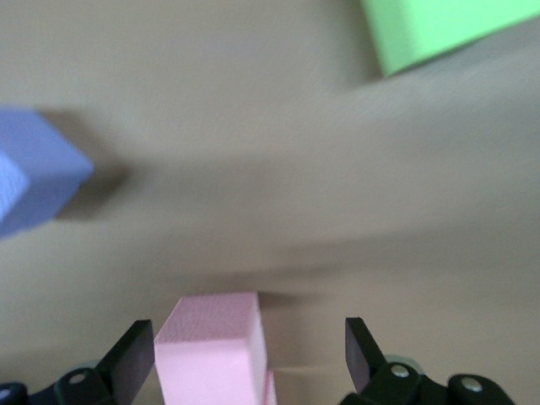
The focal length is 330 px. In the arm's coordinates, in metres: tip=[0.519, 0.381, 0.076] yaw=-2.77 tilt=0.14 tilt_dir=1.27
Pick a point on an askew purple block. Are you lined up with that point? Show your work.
Askew purple block: at (44, 169)
Where the gripper would land: (265, 261)
Gap right in the picture: about -0.125 m
Gap up in the picture: about 0.074 m
Picture right, in the arm's axes = (cos(yaw), sin(yaw)) = (cos(-2.77), sin(-2.77)) = (-0.932, -0.363)
Picture up, in the arm's axes = (-sin(yaw), cos(yaw)) = (0.363, -0.932)
Move = gap right * picture right + gap up * picture up = -0.125 * (-0.932, -0.363) + 0.074 * (0.363, -0.932) = (0.143, -0.024) m
Goal = tip + move = (0.519, 0.381) + (0.143, -0.024) = (0.662, 0.357) m
Distance to move = sqrt(0.143^2 + (-0.024)^2) = 0.145 m
Lined up (within 0.02 m)? 0.145 >= 0.02, so no
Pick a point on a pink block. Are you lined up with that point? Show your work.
Pink block: at (211, 348)
Where the gripper would land: (265, 261)
Gap right in the picture: about -0.026 m
Gap up in the picture: about -0.028 m
Picture right, in the arm's axes = (cos(yaw), sin(yaw)) = (cos(-2.77), sin(-2.77)) = (-0.932, -0.363)
Picture up, in the arm's axes = (-sin(yaw), cos(yaw)) = (0.363, -0.932)
Move = gap right * picture right + gap up * picture up = -0.026 * (-0.932, -0.363) + (-0.028) * (0.363, -0.932) = (0.014, 0.036) m
Goal = tip + move = (0.519, 0.381) + (0.014, 0.036) = (0.533, 0.417) m
Distance to move = sqrt(0.014^2 + 0.036^2) = 0.039 m
Lined up (within 0.02 m)? 0.039 >= 0.02, so no
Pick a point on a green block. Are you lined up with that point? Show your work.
Green block: at (413, 31)
Where the gripper would land: (265, 261)
Gap right in the picture: about 0.078 m
Gap up in the picture: about 0.139 m
Picture right, in the arm's axes = (cos(yaw), sin(yaw)) = (cos(-2.77), sin(-2.77)) = (-0.932, -0.363)
Picture up, in the arm's axes = (-sin(yaw), cos(yaw)) = (0.363, -0.932)
Move = gap right * picture right + gap up * picture up = 0.078 * (-0.932, -0.363) + 0.139 * (0.363, -0.932) = (-0.022, -0.158) m
Goal = tip + move = (0.519, 0.381) + (-0.022, -0.158) = (0.497, 0.223) m
Distance to move = sqrt((-0.022)^2 + (-0.158)^2) = 0.160 m
Lined up (within 0.02 m)? 0.160 >= 0.02, so no
